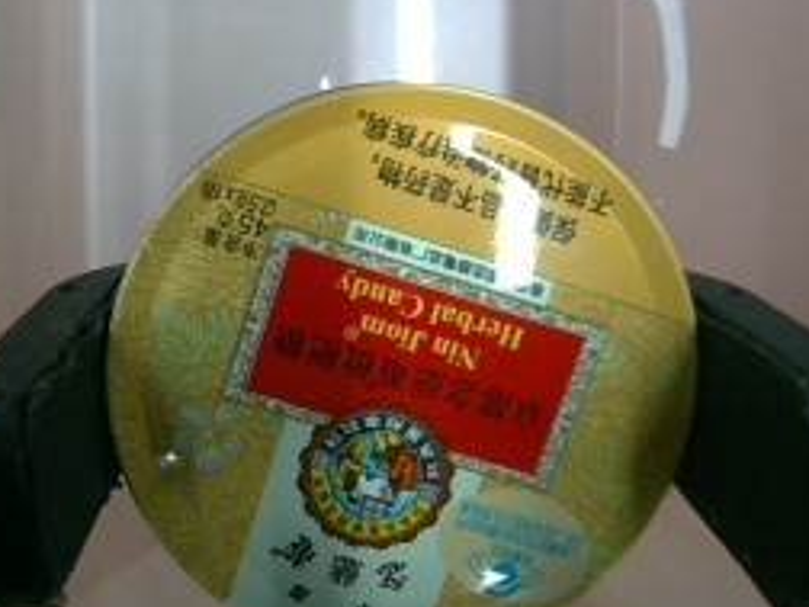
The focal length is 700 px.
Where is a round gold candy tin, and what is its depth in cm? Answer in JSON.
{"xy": [399, 380], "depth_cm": 7.9}
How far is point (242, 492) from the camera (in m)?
0.08
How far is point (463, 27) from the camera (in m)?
0.21
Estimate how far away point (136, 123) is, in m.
0.20
